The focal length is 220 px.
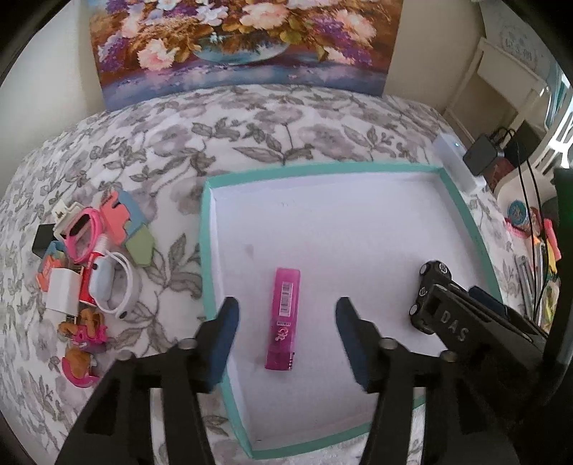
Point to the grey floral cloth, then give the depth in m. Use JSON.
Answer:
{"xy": [287, 118], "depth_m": 0.278}

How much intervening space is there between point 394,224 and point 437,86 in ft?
1.64

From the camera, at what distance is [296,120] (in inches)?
10.93

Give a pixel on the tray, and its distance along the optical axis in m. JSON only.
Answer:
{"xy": [206, 250], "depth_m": 0.162}

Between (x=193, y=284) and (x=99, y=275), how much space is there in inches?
3.67

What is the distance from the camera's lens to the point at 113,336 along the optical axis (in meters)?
0.15

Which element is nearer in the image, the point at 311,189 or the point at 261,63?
the point at 311,189

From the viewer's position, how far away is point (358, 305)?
0.578 feet

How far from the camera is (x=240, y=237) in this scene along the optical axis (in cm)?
19.4

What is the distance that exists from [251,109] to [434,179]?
0.28 meters

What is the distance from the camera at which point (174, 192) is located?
0.21 m

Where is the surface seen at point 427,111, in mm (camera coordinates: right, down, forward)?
(331, -316, 363)

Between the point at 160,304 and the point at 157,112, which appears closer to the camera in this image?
the point at 160,304

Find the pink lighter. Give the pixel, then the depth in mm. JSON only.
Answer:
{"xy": [284, 318], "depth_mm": 158}

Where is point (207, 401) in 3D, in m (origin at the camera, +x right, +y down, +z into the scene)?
(-0.062, 0.125, 0.136)

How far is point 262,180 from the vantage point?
0.660 ft

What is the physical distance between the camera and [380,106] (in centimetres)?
32.8

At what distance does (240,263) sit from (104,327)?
0.482ft

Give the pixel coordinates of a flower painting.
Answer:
[244,39]

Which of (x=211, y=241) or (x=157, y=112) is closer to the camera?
(x=211, y=241)

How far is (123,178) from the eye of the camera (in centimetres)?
22.0
